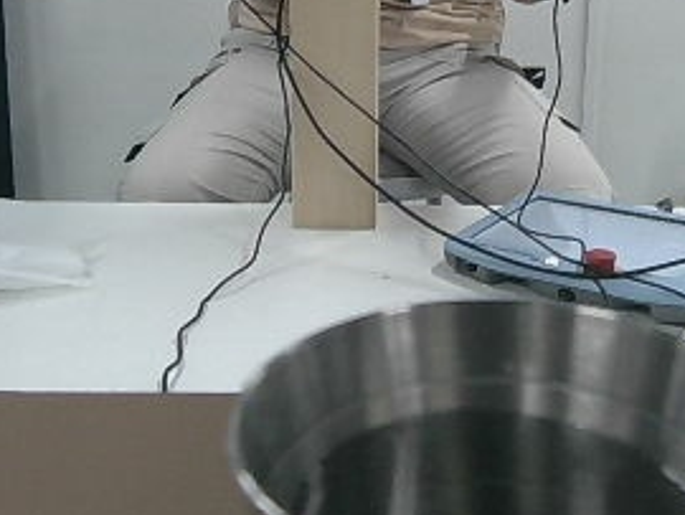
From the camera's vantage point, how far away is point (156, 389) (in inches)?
37.71

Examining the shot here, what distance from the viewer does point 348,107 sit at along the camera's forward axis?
4.161 ft

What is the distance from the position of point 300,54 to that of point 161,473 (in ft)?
2.309

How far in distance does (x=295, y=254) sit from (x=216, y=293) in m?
0.125

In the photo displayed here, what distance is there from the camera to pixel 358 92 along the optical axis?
1268 mm

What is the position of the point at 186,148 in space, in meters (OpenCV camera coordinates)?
(-0.198, -0.139, 1.500)

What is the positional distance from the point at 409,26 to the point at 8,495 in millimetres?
1179

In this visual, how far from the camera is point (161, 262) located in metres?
1.218

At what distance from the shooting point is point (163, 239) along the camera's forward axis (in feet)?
4.210

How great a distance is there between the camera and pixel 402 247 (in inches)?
49.79

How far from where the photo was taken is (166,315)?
109.3 cm

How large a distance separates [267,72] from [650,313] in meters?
0.723

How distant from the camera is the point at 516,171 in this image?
1.499m

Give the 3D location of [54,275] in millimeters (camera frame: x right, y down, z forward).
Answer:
(-277, 16, 1158)

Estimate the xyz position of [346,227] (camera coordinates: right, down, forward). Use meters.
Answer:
(0.004, -0.034, 1.314)

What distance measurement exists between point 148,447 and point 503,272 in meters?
0.548

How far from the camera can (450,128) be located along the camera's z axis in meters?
1.584

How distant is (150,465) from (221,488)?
0.046 meters
